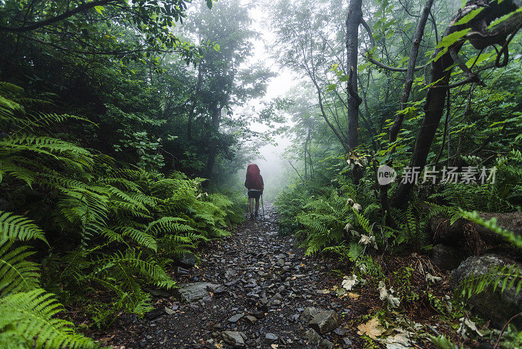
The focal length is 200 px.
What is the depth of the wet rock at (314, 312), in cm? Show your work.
Endpoints: (306, 321), (324, 309)
Physical size ≈ 26.7 cm
Size in pixels = √((324 - 306)² + (321 - 309)²) = 22 px
Depth = focal length · physical size / size in pixels = 200 · 26.7 / 22 = 242.7 cm
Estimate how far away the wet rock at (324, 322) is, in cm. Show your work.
Endpoints: (311, 327), (336, 312)
Physical size ≈ 33.3 cm
Size in pixels = √((336 - 311)² + (327 - 312)²) = 29 px
Depth = focal length · physical size / size in pixels = 200 · 33.3 / 29 = 229.7 cm
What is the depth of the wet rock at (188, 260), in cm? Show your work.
Endpoints: (178, 260), (197, 260)
Physical size ≈ 33.9 cm
Size in pixels = 197 - 178 = 19 px
Depth = focal length · physical size / size in pixels = 200 · 33.9 / 19 = 356.8 cm
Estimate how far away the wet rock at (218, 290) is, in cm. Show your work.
Endpoints: (207, 290), (227, 289)
Physical size ≈ 31.7 cm
Size in pixels = √((227 - 207)² + (290 - 289)²) = 20 px
Depth = focal length · physical size / size in pixels = 200 · 31.7 / 20 = 317.0 cm
